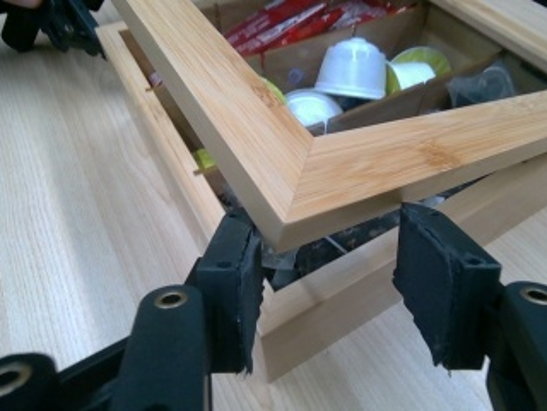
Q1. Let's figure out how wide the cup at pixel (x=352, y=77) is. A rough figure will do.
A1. approximately 4 centimetres

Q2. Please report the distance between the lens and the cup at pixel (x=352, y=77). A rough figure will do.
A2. approximately 22 centimetres

